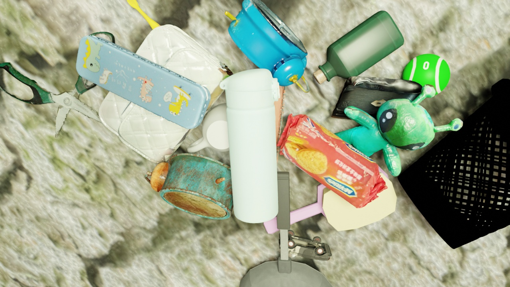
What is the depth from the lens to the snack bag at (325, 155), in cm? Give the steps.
Edges: (287, 118), (386, 187)
Physical span across the view ≈ 18.6 cm
Apparent span = √((386 - 287)² + (187 - 118)²) = 121 px
Focal length ≈ 370 px
Depth = focal length × physical span / apparent span = 370 × 18.6 / 121 = 56.9 cm
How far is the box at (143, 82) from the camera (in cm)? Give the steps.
Edges: (78, 49), (206, 111)
Physical span across the view ≈ 19.7 cm
Apparent span = √((206 - 78)² + (111 - 49)²) = 142 px
Depth = focal length × physical span / apparent span = 370 × 19.7 / 142 = 51.3 cm
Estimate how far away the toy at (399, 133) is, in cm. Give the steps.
Edges: (355, 147), (434, 88)
Physical span across the view ≈ 15.0 cm
Apparent span = √((434 - 355)² + (147 - 88)²) = 99 px
Depth = focal length × physical span / apparent span = 370 × 15.0 / 99 = 56.1 cm
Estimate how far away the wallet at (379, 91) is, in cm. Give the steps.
Edges: (339, 96), (417, 96)
Physical span across the view ≈ 12.0 cm
Apparent span = 417 - 339 = 78 px
Depth = focal length × physical span / apparent span = 370 × 12.0 / 78 = 56.9 cm
